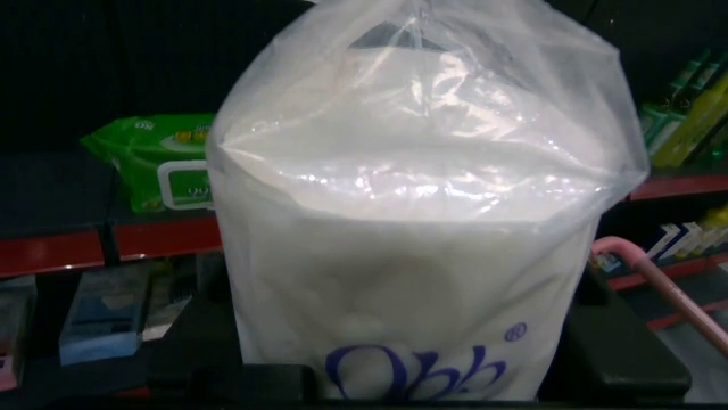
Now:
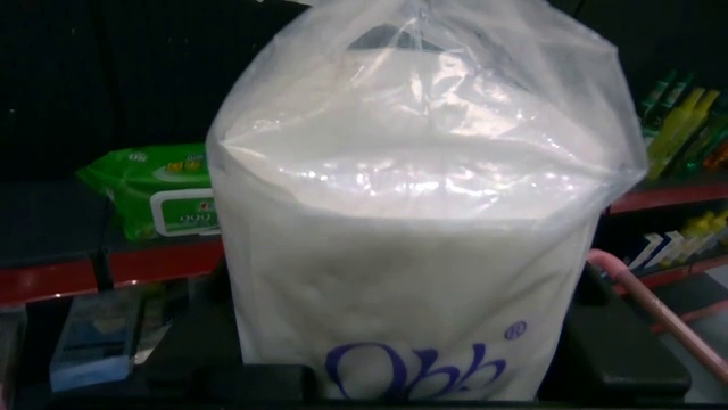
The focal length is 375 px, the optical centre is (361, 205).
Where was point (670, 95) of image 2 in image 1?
[701, 76]
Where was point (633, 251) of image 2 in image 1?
[648, 241]
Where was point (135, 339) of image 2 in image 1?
[143, 316]
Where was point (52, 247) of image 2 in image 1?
[58, 218]
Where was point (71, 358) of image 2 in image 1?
[79, 332]
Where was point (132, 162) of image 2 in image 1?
[139, 130]
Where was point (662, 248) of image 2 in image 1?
[678, 240]
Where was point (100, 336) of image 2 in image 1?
[108, 312]
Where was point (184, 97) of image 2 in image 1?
[193, 70]
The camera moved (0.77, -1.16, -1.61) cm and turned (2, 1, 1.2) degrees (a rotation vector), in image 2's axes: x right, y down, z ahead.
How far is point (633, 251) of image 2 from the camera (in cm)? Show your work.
Same point in image 1: (648, 241)
Lens distortion: small
Corrected for the turn = (648, 241) rotated by (-2, -1, -1.2) degrees = (640, 248)
Disparity in x = 640 − 633 = 7 px, too small to triangulate
Depth ≈ 105.8 cm
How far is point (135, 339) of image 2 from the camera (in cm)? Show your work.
Same point in image 1: (143, 316)
Lens distortion: small
Corrected for the turn = (143, 316) rotated by (-2, -1, -1.2) degrees = (134, 336)
Disparity in y = 336 − 339 = -3 px, too small to triangulate
Depth ≈ 68.7 cm
